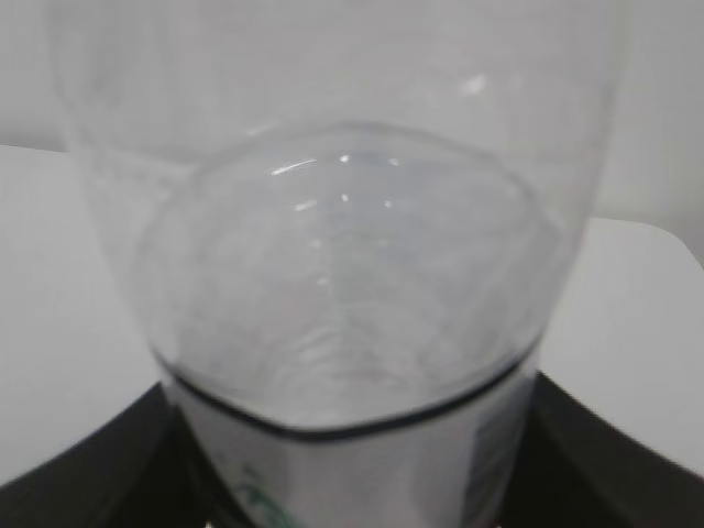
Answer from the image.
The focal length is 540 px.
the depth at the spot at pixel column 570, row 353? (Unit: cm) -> Depth: 32.8 cm.
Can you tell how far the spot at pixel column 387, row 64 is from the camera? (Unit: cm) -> I'd say 38.2 cm.
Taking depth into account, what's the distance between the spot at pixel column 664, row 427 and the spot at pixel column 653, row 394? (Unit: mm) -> I'd say 23 mm.
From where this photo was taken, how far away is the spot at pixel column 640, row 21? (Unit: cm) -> I'd estimate 38.8 cm.
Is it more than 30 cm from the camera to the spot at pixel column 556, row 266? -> Yes.
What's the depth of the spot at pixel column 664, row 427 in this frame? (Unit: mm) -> About 288 mm from the camera.
